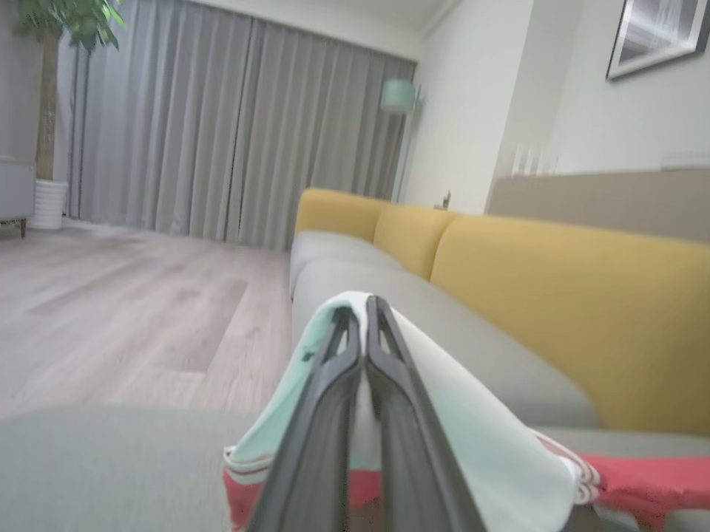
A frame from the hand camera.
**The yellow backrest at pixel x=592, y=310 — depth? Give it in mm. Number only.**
788

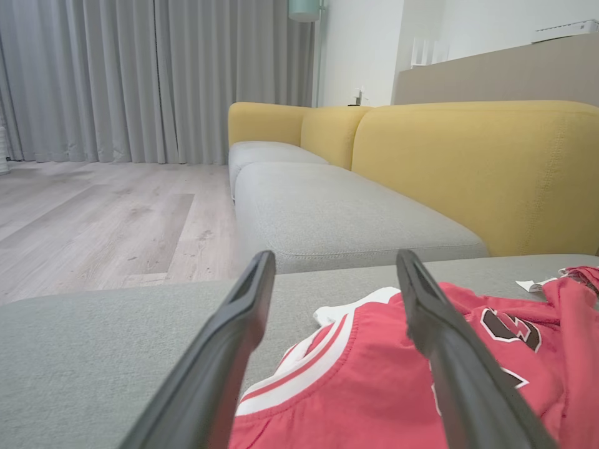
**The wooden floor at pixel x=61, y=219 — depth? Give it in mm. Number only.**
1673

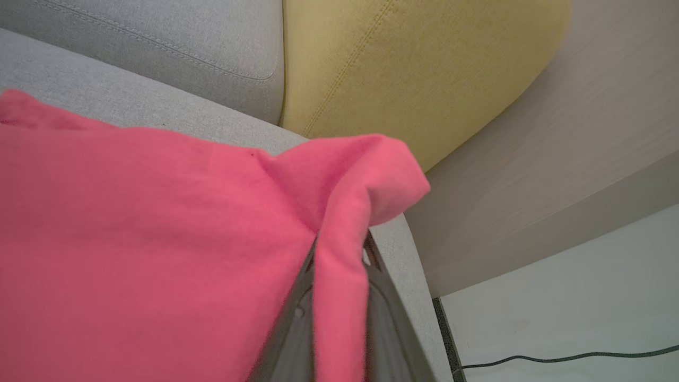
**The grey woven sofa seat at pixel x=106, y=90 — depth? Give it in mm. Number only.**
222

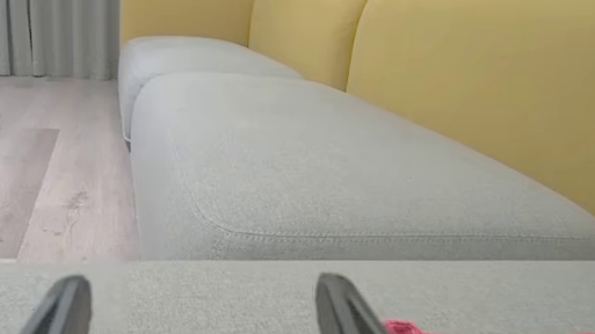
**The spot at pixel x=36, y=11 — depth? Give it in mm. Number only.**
3331

